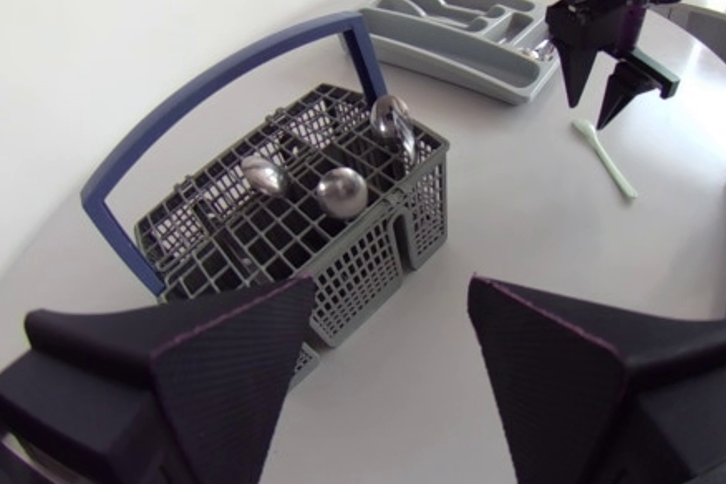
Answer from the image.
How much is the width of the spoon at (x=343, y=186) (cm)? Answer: ~2.8 cm
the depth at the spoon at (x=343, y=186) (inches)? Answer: ~8.0 in
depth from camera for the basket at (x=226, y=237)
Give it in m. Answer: ~0.233 m
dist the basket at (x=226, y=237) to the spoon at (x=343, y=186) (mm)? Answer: ~96 mm
